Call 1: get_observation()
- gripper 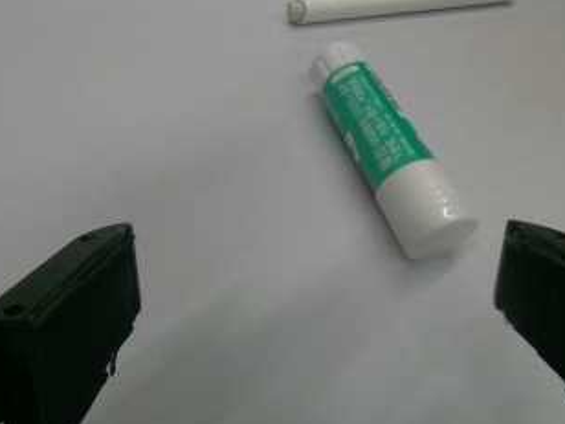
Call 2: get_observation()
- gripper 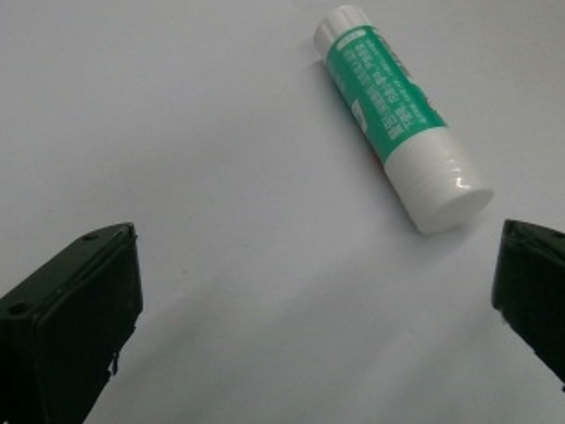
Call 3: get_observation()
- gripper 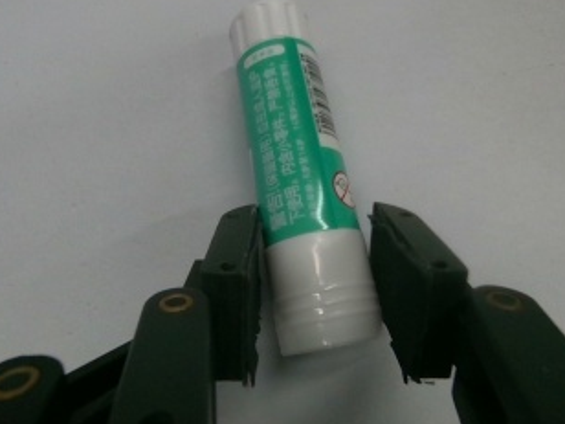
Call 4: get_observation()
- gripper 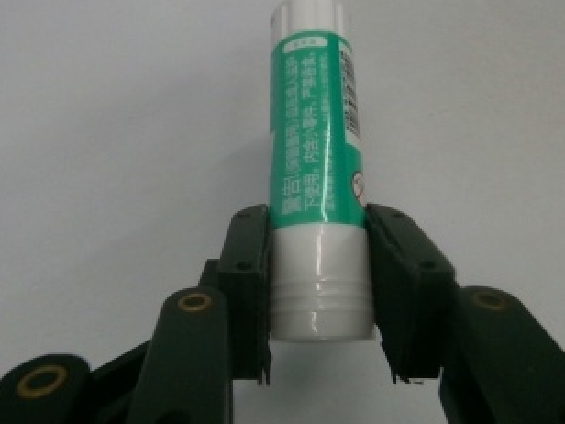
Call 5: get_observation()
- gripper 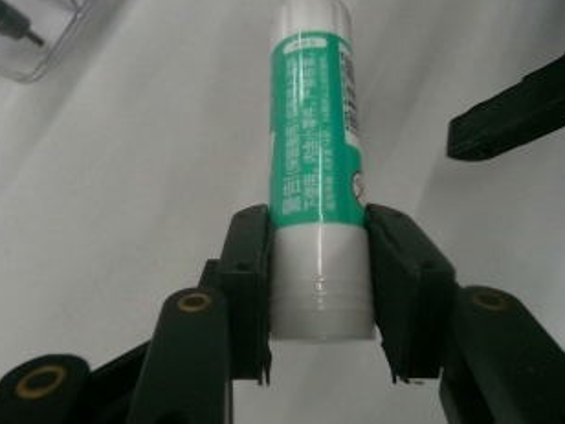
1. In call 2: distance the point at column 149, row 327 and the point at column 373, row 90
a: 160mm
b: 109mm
b
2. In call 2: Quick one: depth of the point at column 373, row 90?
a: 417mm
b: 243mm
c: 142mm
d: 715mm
c
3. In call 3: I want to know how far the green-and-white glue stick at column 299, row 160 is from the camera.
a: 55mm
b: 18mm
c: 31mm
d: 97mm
d
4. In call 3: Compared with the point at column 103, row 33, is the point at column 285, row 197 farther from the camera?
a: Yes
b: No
b
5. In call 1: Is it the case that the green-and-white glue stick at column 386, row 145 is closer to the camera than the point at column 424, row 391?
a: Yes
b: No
b
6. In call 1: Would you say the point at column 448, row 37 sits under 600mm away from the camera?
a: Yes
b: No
a
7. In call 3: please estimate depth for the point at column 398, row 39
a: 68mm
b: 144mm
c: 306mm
b
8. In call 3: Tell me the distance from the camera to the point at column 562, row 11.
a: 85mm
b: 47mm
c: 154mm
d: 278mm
c
